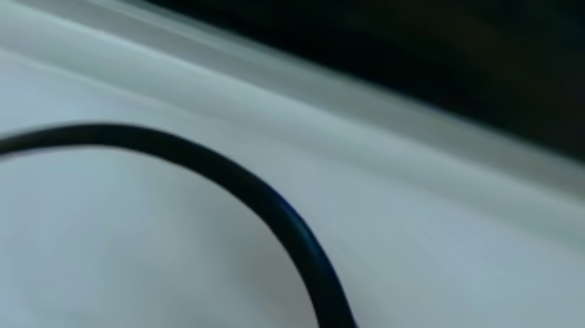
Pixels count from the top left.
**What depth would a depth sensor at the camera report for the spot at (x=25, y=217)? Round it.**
Approx. 0.40 m

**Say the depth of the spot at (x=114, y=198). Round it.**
Approx. 0.38 m

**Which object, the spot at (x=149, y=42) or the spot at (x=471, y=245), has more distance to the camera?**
The spot at (x=471, y=245)

